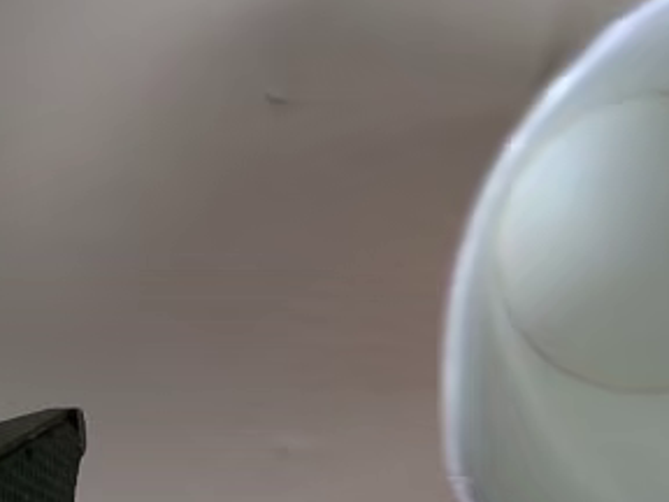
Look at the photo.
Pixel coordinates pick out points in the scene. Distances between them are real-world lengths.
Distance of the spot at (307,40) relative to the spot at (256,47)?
0.9 cm

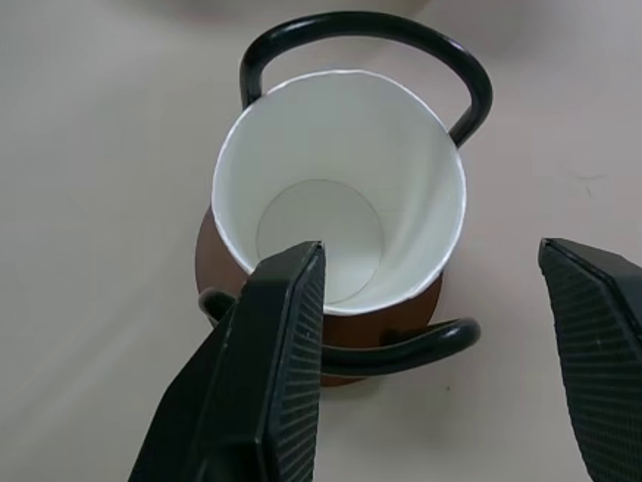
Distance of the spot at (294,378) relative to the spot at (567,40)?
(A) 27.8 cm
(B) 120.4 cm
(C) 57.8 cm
A

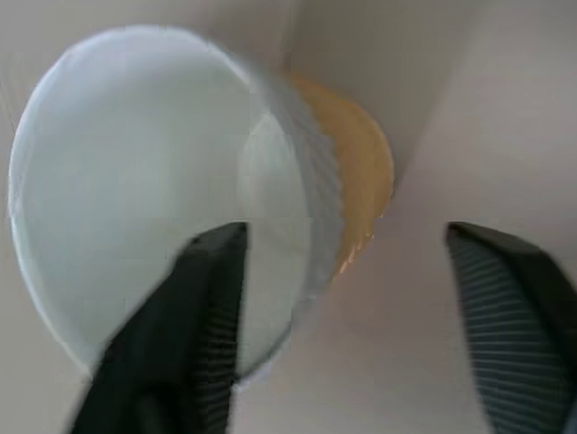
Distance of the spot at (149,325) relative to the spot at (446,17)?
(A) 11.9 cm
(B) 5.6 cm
A

